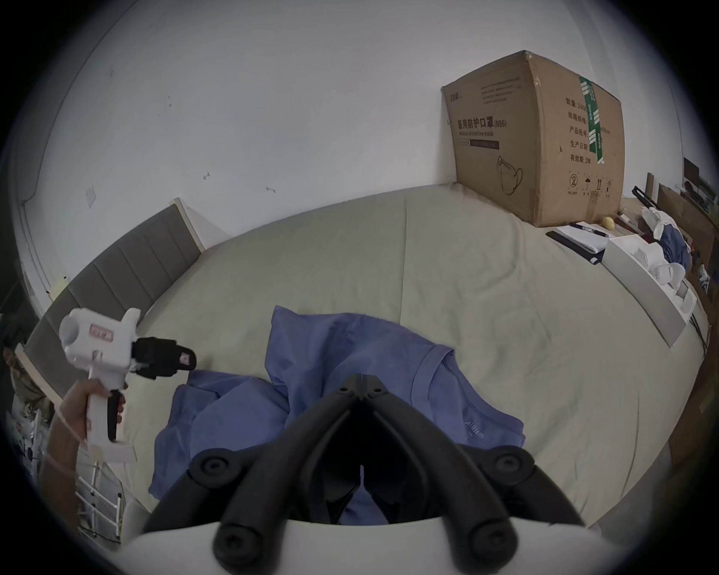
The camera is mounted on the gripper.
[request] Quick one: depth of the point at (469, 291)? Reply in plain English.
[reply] Around 12.6 inches.
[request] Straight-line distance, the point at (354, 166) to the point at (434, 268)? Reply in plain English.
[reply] 29.3 inches
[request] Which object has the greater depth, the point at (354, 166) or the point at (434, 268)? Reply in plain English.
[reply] I'd go with the point at (354, 166).
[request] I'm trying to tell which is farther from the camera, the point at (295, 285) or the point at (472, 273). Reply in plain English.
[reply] The point at (295, 285) is the more distant one.
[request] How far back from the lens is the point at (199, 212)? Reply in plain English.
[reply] The point at (199, 212) sits about 37.8 inches away.
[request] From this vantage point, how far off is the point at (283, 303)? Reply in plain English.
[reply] Roughly 16.3 inches.
